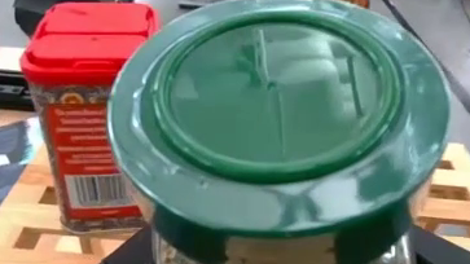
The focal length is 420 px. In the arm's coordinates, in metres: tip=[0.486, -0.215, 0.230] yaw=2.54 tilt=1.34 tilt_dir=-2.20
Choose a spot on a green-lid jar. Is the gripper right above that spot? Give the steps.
Green-lid jar: at (277, 87)
Where the gripper would land: (275, 230)
Gap right in the picture ≈ -0.008 m
Gap up in the picture ≈ -0.018 m (as if seen from straight overhead; perspective puts the point's pixel above the landing spot)
Picture right, in the arm's axes = (cos(yaw), sin(yaw)) = (cos(2.54), sin(2.54)) = (-0.824, 0.566)
Picture up, in the arm's axes = (-sin(yaw), cos(yaw)) = (-0.566, -0.824)
Move = gap right × picture right + gap up × picture up = -0.008 × (-0.824, 0.566) + (-0.018) × (-0.566, -0.824) = (0.017, 0.010) m
Target = tip + move = (0.486, -0.215) + (0.017, 0.010) = (0.503, -0.205) m
Length of the move = √(0.017² + 0.010²) = 0.01972 m
Lined up (within 0.02 m)? 0.01972 < 0.02, so yes
